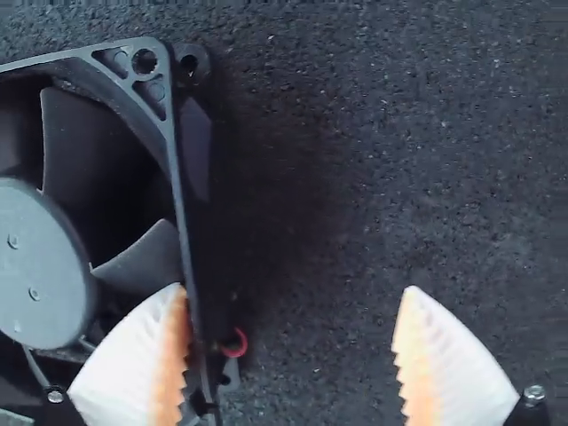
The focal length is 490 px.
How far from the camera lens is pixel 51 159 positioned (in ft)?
0.286

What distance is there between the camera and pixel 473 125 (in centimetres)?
10.3

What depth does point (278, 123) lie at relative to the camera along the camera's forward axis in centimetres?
10.8

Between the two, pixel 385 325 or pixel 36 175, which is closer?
pixel 36 175

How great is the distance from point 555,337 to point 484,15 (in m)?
0.088

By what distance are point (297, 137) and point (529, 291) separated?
0.235ft

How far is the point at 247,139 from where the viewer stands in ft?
0.362

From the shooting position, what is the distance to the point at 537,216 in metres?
0.107

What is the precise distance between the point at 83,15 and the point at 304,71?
6.0cm

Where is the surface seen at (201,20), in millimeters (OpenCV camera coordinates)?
(-20, -47, 102)

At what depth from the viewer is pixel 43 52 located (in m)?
0.108

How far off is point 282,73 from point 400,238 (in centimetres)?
4.7

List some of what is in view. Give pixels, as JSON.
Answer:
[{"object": "fan", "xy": [81, 223]}]

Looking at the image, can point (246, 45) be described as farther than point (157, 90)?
Yes

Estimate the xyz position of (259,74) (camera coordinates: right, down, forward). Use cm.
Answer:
(-0.7, -3.4, 10.5)

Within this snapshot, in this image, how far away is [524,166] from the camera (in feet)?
0.341

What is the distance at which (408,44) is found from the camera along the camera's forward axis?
0.326 ft

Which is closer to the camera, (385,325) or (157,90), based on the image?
(157,90)
